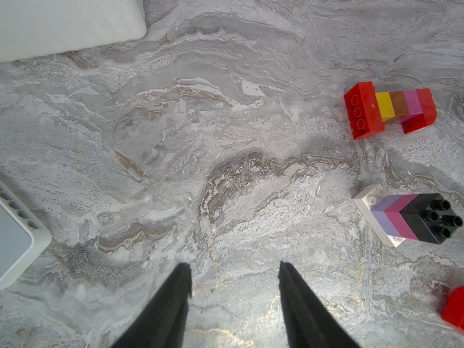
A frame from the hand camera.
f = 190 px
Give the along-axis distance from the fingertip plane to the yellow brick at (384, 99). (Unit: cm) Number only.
19.4

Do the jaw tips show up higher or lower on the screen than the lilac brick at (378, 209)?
lower

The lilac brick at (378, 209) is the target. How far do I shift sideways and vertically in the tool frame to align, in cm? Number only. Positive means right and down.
[16.5, 5.7]

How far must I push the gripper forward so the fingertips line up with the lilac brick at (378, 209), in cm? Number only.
11.7

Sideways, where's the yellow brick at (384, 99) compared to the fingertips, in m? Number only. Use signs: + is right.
0.189

